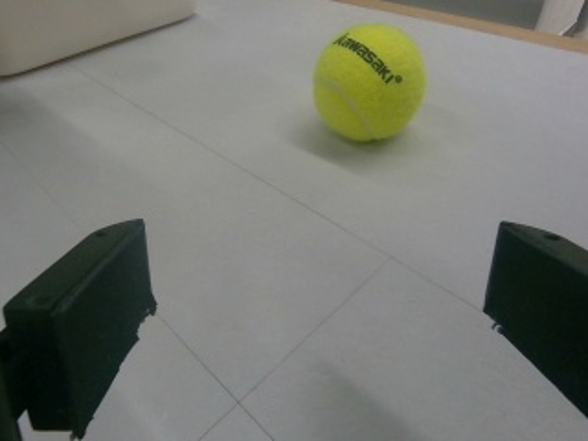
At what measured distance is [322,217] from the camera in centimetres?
20.8

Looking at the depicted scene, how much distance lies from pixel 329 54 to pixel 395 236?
108mm

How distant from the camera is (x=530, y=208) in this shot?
210mm

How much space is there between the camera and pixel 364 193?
8.71 inches

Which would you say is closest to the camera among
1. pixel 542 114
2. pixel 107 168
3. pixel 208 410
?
pixel 208 410

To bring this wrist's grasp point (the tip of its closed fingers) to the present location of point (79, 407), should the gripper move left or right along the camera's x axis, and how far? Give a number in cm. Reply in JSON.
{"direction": "left", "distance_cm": 4.0}

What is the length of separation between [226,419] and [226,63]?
30.6 cm

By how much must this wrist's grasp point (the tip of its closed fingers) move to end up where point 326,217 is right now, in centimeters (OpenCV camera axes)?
(1.2, -0.8, 9.6)

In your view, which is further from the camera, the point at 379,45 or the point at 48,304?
the point at 379,45

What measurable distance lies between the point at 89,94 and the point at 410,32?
30.6 centimetres

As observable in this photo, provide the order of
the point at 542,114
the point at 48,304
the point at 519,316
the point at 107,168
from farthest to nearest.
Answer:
the point at 542,114
the point at 107,168
the point at 519,316
the point at 48,304

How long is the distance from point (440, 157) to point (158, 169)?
0.171 m

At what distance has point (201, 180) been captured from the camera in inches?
9.18

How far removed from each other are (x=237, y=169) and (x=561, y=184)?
18.2 centimetres

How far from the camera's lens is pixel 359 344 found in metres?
0.156

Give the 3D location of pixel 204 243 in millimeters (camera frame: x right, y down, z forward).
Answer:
(-44, 11, 197)

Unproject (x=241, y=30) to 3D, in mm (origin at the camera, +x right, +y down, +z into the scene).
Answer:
(-55, -200, 417)

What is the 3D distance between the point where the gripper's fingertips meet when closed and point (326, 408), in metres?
0.065

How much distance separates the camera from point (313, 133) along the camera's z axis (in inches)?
10.57

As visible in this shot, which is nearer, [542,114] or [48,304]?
[48,304]

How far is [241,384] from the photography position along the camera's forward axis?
0.476 ft

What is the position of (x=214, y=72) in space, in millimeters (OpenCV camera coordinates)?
(-69, -128, 342)

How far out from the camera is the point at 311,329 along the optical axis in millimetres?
161

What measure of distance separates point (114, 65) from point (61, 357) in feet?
1.195

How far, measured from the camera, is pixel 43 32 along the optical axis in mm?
336

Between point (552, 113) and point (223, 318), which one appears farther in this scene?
point (552, 113)

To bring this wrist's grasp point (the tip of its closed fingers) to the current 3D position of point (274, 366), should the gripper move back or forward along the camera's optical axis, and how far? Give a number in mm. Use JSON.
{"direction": "forward", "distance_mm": 38}
